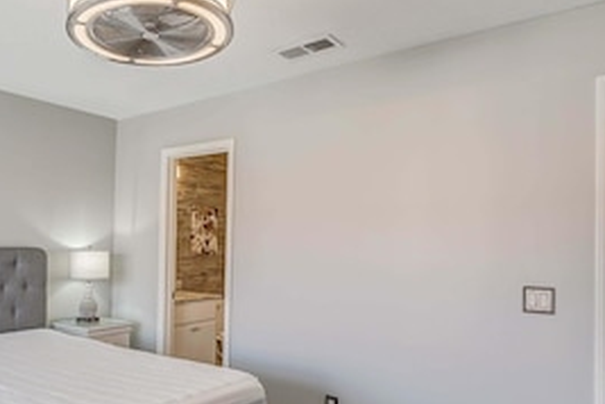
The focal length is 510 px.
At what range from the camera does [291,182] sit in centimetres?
342

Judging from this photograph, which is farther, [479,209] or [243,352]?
[243,352]

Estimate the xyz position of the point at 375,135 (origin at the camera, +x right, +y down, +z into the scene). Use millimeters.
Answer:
(361, -374, 3185)

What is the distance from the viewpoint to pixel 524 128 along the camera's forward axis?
2.82 metres

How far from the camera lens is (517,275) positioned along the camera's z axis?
9.11 ft

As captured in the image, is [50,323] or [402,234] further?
[50,323]

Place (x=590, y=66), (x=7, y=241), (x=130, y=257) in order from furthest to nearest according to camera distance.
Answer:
(x=130, y=257)
(x=7, y=241)
(x=590, y=66)

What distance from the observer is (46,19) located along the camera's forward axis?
241 centimetres

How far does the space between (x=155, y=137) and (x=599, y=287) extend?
3095 mm

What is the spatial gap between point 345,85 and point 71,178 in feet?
7.47

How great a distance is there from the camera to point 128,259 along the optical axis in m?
4.17

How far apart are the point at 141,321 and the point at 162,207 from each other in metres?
0.99

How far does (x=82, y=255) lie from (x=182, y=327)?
3.58ft

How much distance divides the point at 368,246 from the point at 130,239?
2.13 m

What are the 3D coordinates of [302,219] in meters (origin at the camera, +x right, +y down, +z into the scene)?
(-0.06, 0.13, 3.36)

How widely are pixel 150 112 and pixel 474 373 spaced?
3.02 m

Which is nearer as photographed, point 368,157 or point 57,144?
point 368,157

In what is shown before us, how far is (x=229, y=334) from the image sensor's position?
141 inches

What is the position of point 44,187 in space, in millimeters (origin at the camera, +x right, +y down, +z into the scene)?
(-2072, -114, 3664)

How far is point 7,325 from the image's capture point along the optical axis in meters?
3.22

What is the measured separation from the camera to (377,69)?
3216mm

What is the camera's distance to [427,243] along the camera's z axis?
2.98 metres

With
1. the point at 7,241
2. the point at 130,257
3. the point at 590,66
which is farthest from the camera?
the point at 130,257
